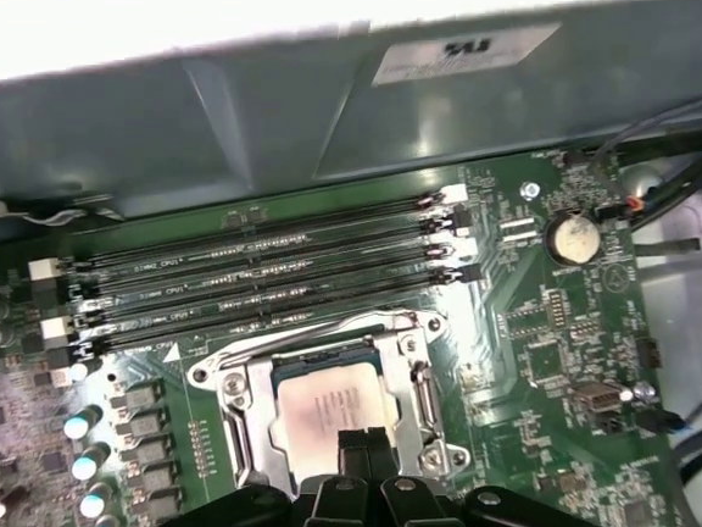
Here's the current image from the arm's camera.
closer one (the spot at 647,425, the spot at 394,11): The spot at 394,11
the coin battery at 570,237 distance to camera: 20 cm
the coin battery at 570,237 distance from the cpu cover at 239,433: 15 cm
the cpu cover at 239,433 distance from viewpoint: 18 cm
